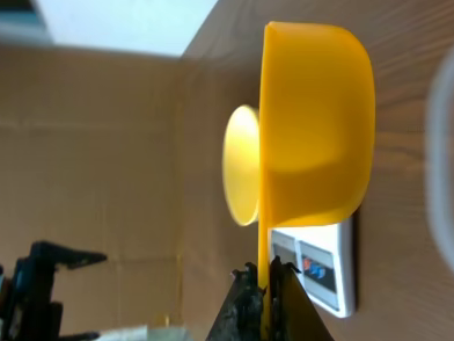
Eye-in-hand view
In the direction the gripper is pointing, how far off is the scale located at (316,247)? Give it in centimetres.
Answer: 22.8 cm
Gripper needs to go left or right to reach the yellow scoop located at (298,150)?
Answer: right
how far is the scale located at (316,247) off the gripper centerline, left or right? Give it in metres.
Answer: 0.059 m right
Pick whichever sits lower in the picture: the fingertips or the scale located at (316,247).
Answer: the fingertips
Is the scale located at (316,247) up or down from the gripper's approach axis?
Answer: down
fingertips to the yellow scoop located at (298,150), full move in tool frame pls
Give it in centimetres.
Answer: 1.1 cm right, then 3.6 cm up, then 1.4 cm forward
